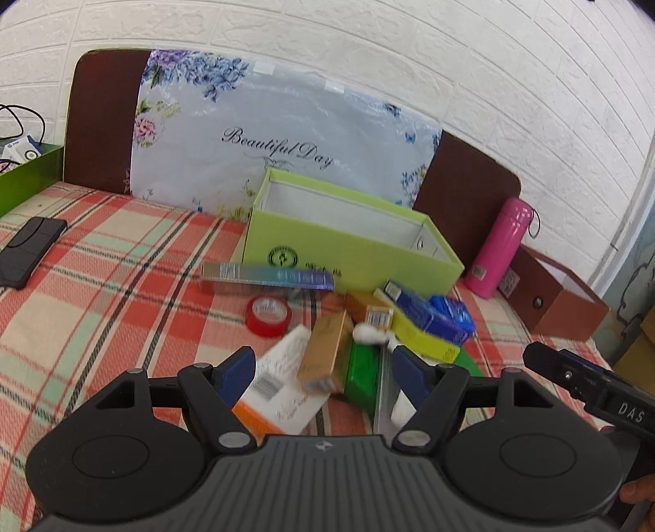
Need depth of the floral packet near (287, 135) from the camera. I need it in inches. Return JSON. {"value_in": 16.5}
Please report the distance between the lens and the tan carton near (324, 352). I need it in inches. Return JSON. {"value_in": 9.6}
How much is the distance from point (568, 217) to the open lime-green box near (348, 250) (inches)? Return JSON. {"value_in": 24.0}
